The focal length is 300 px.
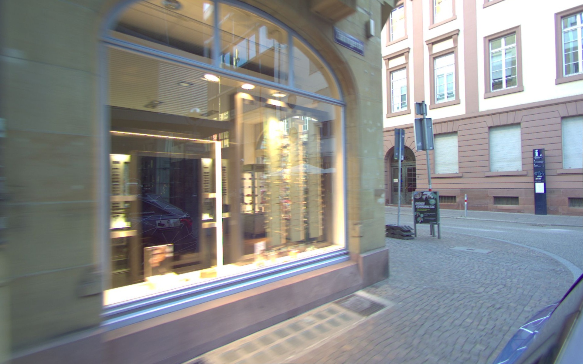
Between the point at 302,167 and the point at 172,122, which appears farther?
the point at 172,122

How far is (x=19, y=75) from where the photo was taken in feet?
6.16

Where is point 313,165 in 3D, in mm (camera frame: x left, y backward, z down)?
(-394, -4537, -194)

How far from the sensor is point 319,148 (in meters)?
4.35

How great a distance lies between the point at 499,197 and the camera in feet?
48.5

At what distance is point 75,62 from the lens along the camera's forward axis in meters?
2.07

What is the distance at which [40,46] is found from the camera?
1.96 metres

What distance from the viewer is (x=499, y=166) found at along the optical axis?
14.8m

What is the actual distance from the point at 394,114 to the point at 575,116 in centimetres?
820

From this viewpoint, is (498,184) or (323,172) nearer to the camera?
(323,172)

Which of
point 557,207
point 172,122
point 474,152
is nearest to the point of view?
point 172,122

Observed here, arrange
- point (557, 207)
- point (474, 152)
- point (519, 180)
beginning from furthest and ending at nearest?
point (474, 152) > point (519, 180) > point (557, 207)

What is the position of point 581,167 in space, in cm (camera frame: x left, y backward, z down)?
(-1210, -1242, -42)

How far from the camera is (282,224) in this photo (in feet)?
27.4

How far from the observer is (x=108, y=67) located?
240 centimetres

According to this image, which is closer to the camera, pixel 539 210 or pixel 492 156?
pixel 539 210

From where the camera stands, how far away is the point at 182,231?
8561 millimetres

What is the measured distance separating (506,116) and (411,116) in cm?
471

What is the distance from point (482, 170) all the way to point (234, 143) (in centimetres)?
1559

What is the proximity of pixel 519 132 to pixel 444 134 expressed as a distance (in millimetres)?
3390

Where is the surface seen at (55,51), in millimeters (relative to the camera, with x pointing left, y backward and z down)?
(1547, -2006, -815)

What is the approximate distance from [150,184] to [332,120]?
2.77 meters

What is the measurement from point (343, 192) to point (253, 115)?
249 inches
